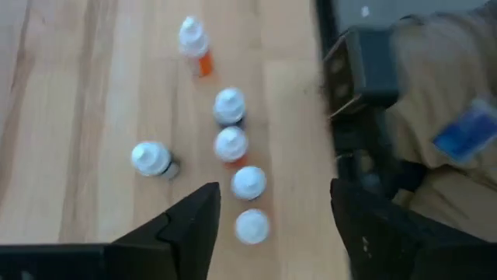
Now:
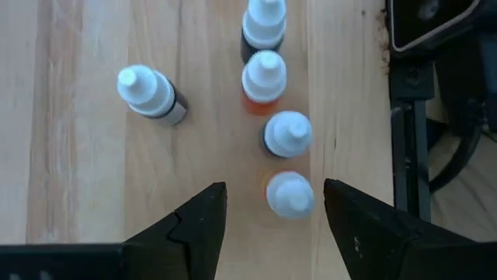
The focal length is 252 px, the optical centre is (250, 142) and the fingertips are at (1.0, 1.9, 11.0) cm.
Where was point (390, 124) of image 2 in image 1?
[336, 168]
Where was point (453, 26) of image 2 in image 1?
[355, 102]
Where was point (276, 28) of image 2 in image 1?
[235, 112]
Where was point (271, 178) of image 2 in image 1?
[238, 216]
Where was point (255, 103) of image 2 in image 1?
[224, 162]
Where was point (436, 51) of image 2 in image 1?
[356, 115]
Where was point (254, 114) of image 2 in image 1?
[227, 169]
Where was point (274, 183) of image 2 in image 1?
[238, 218]
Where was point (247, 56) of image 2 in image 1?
[221, 127]
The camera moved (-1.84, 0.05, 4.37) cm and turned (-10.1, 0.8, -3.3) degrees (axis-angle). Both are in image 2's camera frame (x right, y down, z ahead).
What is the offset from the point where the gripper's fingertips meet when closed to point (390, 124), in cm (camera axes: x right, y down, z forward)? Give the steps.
In image 1: (336, 168)
Lens distortion: small
Without the rotation = (336, 168) rotated by (10.1, -0.8, 3.3) degrees = (331, 128)
Shift in x = 331 − 390 = -59 px
Pixels from centre = 331 − 250 = 81 px
Depth = (focal length × move right − pixels from centre × move ahead) / shift = (252 × (-1.84) − 81 × 4.37) / (-59) = (-463.68 − 353.97) / (-59) = -817.65 / (-59) = 13.9 cm
Right of the camera = (x − centre x) × depth / focal length = (390 − 250) × 13.9 / 252 = 7.7 cm
Down from the camera = (y − centre y) × depth / focal length = (124 − 142) × 13.9 / 252 = -1.0 cm
From the fingertips = (right, down, depth) − fingertips = (7.7, -1.0, 13.9) − (1.0, 1.9, 11.0) = (6.7, -2.9, 2.9) cm
Would closing now pinch that exact spot? no
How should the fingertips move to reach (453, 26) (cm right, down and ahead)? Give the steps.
In image 1: (355, 102)
Lens distortion: small
Without the rotation = (355, 102) rotated by (10.1, -0.8, 3.3) degrees = (359, 61)
Shift in x = 359 − 453 = -94 px
Pixels from centre = 359 − 250 = 109 px
Depth = (focal length × move right − pixels from centre × move ahead) / shift = (252 × (-1.84) − 109 × 4.37) / (-94) = (-463.68 − 476.33) / (-94) = -940.01 / (-94) = 10.0 cm
Right of the camera ≈ 8.2 cm
Down from the camera ≈ -4.7 cm
From the fingertips = (right, down, depth) − fingertips = (8.2, -4.7, 10.0) − (1.0, 1.9, 11.0) = (7.2, -6.6, -1.0) cm
Would closing now pinch that exact spot? no
